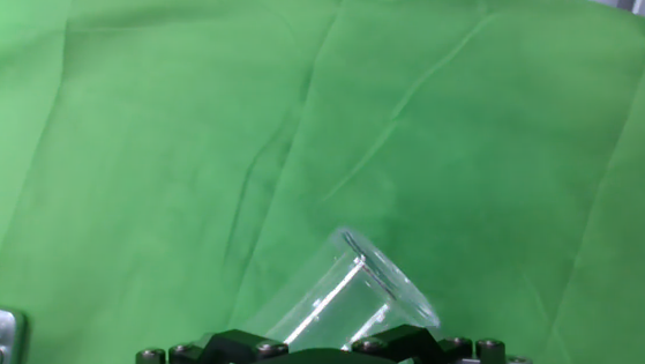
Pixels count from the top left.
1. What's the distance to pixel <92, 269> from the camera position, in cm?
Approximately 35.8 cm.
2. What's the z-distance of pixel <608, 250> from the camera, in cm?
Somewhere near 28.4 cm.
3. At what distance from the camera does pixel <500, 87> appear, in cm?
Around 30.4 cm.
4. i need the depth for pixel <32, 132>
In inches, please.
It's 14.9 in away.
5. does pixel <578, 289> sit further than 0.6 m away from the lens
Nope.
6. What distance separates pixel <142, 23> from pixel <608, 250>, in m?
0.325 m or so.
